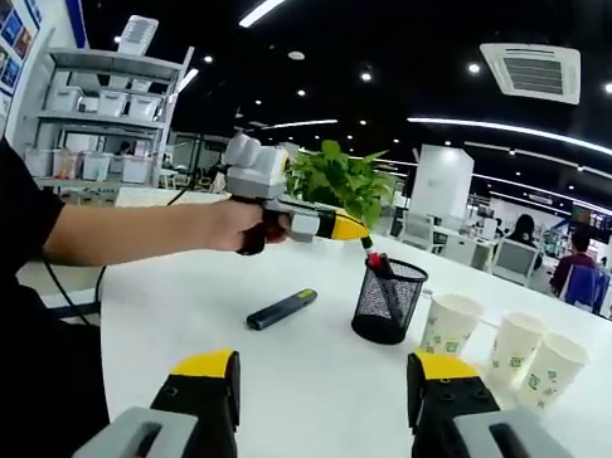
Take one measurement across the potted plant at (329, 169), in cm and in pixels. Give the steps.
Real size ≈ 32.6 cm
Edge pixels: (297, 156), (390, 195)
Apparent size = √((390 − 297)² + (195 − 156)²) = 101 px
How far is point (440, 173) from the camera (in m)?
4.722
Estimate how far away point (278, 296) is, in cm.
41.0
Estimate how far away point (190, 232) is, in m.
0.301
